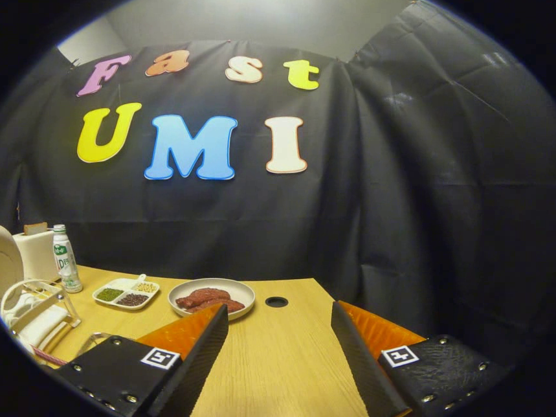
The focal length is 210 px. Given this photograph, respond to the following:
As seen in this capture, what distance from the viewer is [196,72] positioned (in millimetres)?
731

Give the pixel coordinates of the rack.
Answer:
(41, 309)

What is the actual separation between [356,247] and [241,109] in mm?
801

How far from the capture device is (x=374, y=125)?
77.2 cm

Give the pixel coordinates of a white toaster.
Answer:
(37, 254)

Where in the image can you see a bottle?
(66, 259)

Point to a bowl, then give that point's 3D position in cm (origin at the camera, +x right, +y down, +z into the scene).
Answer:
[212,297], at (-14.6, 22.3, 41.5)

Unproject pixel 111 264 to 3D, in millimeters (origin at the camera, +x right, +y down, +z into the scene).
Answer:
(-655, 234, 612)

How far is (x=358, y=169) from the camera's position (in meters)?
0.843

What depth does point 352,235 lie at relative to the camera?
0.813 metres

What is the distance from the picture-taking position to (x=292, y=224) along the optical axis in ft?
2.587

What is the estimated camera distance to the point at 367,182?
80.1 centimetres

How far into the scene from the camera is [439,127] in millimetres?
485

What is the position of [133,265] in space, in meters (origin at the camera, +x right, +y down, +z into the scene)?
(-0.554, 0.237, 0.641)

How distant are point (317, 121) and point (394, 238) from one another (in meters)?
0.641

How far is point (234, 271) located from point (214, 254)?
0.103 m

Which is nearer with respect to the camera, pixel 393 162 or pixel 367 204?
pixel 393 162

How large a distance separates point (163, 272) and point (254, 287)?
0.384 meters

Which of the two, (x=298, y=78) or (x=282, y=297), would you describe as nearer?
(x=282, y=297)

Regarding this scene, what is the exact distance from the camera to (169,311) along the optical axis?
0.360 m
